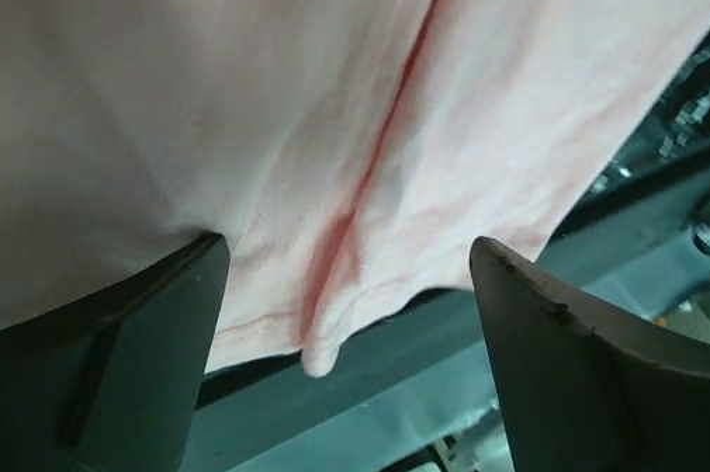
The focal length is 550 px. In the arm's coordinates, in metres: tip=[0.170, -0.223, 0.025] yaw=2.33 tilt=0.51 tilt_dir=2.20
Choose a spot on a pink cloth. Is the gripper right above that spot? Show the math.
Pink cloth: at (356, 52)
Where the gripper would land: (321, 207)
Gap right in the image ≈ 0.012 m
Gap up in the image ≈ 0.051 m
Image right, in the arm's axes = (cos(yaw), sin(yaw)) = (cos(2.33), sin(2.33)) = (-0.688, 0.725)
Image up, in the arm's axes = (-sin(yaw), cos(yaw)) = (-0.725, -0.688)
Move = gap right × image right + gap up × image up = 0.012 × (-0.688, 0.725) + 0.051 × (-0.725, -0.688) = (-0.045, -0.026) m
New position = tip + move = (0.170, -0.223) + (-0.045, -0.026) = (0.125, -0.249) m
Length of the move = √((-0.045)² + (-0.026)²) = 0.052 m
Lined up (within 0.02 m)? 0.052 ≥ 0.02, so no
